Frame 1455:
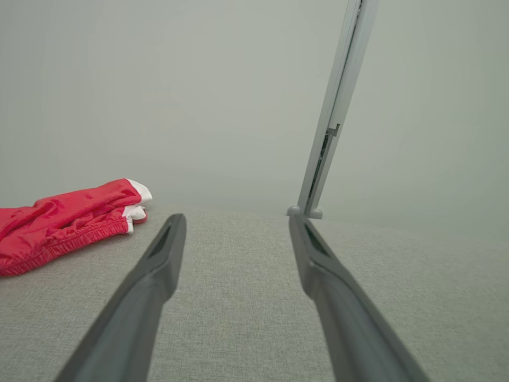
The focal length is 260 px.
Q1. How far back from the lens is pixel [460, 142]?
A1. ~75 cm.

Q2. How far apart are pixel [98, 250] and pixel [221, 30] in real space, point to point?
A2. ~55 cm.

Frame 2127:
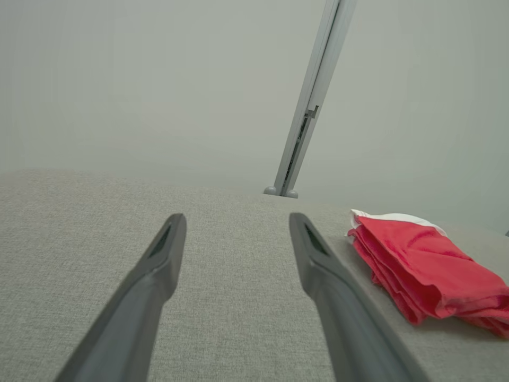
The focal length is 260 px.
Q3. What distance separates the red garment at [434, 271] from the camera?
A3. ~28 cm.

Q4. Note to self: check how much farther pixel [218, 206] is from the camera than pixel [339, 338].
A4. ~32 cm.

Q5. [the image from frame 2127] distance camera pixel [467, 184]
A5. ~89 cm.

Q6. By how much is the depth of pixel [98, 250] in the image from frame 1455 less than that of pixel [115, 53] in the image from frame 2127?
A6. 29 cm.

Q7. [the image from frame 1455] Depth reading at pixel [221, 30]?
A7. ~60 cm.

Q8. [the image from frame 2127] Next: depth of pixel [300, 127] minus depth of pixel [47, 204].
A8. ~43 cm.

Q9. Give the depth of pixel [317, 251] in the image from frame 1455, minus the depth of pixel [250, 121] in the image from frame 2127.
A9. -63 cm.

